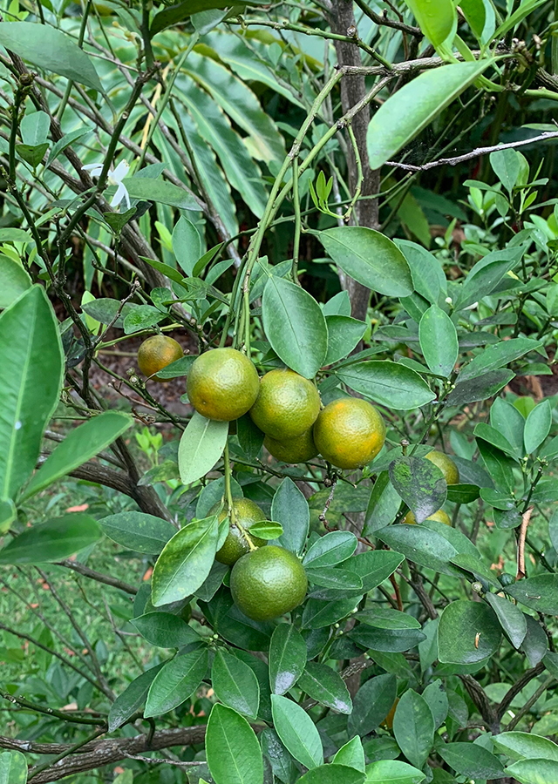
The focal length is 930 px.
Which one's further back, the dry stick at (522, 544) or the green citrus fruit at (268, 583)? dry stick
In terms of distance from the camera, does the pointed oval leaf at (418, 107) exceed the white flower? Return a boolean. False
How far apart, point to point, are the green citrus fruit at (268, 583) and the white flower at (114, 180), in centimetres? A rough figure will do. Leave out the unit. 30
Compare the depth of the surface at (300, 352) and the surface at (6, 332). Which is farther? surface at (300, 352)
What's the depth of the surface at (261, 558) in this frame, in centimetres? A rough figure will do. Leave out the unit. 46
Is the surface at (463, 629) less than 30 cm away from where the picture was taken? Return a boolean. False
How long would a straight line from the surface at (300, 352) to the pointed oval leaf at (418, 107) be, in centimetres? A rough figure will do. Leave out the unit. 15
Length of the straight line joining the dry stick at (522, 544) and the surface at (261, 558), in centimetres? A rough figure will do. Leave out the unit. 18
